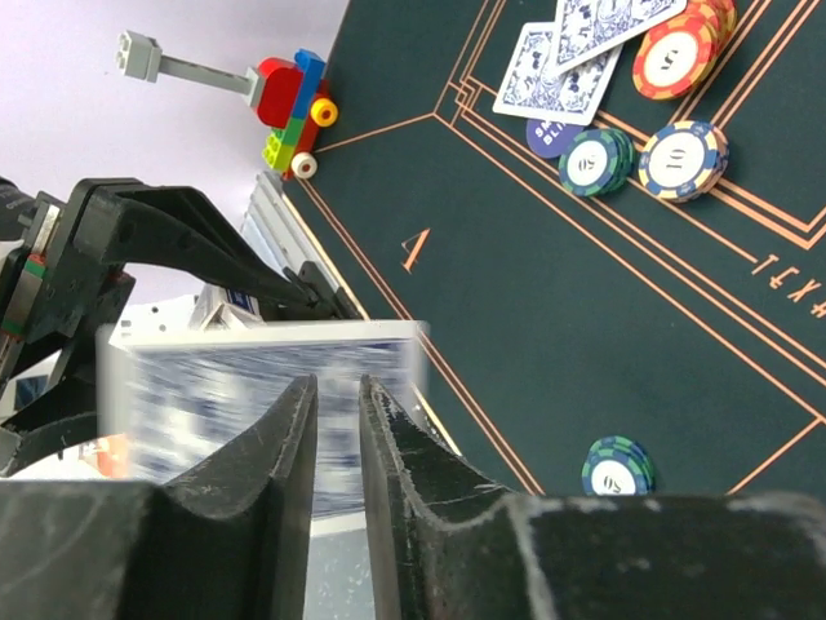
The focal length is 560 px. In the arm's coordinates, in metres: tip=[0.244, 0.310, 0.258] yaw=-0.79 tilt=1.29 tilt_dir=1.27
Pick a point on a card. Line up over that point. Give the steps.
Card: pixel (543, 96)
Spot straight below the gripper: (746, 422)
Error right in the picture: about -0.085 m
Error up in the picture: about 0.218 m
Picture right, in the arm's axes = (cos(yaw), sin(yaw)) = (cos(-0.79), sin(-0.79)) = (0.704, -0.710)
Picture up, in the arm's axes = (-sin(yaw), cos(yaw)) = (0.710, 0.704)
Move = error right * picture right + error up * picture up = -0.085 * (0.704, -0.710) + 0.218 * (0.710, 0.704) = (0.095, 0.214) m
New position = tip + move = (0.244, 0.310) + (0.095, 0.214) = (0.339, 0.524) m
Length of the move = sqrt(0.095^2 + 0.214^2) = 0.234 m
Lined up already (within 0.02 m)? 0.234 >= 0.02, so no
